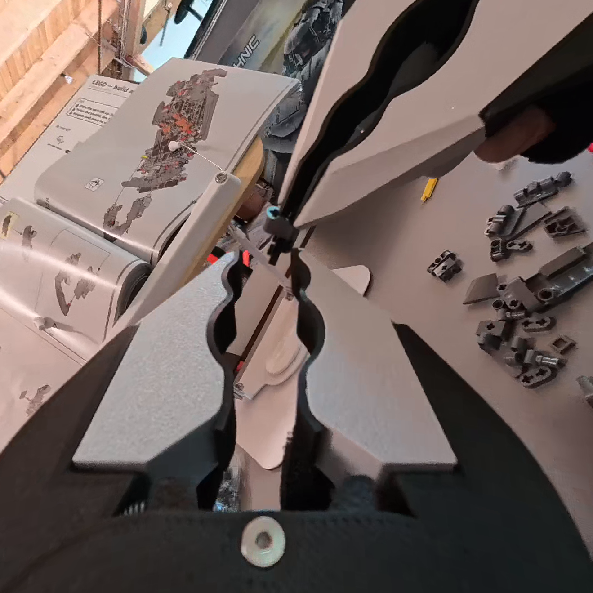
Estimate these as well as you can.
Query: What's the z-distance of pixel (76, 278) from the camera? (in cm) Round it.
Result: 30 cm
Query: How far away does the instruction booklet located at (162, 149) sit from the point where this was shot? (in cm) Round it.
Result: 37 cm
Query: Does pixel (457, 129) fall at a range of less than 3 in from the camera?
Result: no
